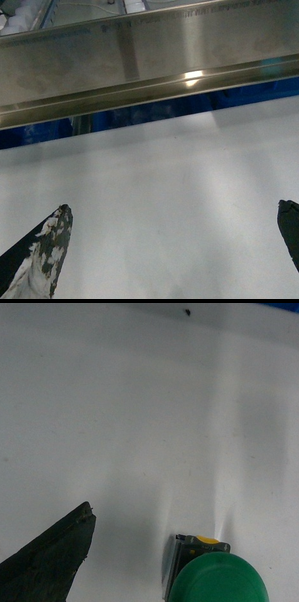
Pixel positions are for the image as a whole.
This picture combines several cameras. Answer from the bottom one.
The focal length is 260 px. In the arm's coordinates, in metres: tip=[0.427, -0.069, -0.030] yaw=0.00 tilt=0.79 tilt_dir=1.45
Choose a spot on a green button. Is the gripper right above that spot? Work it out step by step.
Green button: at (219, 579)
Spot straight below the gripper: (178, 515)
Error right in the picture ~ 0.005 m
Error up in the picture ~ -0.022 m
Picture right, in the arm's axes = (cos(yaw), sin(yaw)) = (cos(0.00), sin(0.00)) = (1.000, 0.000)
Picture up, in the arm's axes = (-sin(yaw), cos(yaw)) = (0.000, 1.000)
Move = error right * picture right + error up * picture up = 0.005 * (1.000, 0.000) + (-0.022) * (0.000, 1.000) = (0.005, -0.022) m
Target = tip + move = (0.427, -0.069) + (0.005, -0.022) = (0.432, -0.091) m
Distance to move = sqrt(0.005**2 + (-0.022)**2) = 0.023 m
Lined up (within 0.02 m)? 0.023 >= 0.02, so no
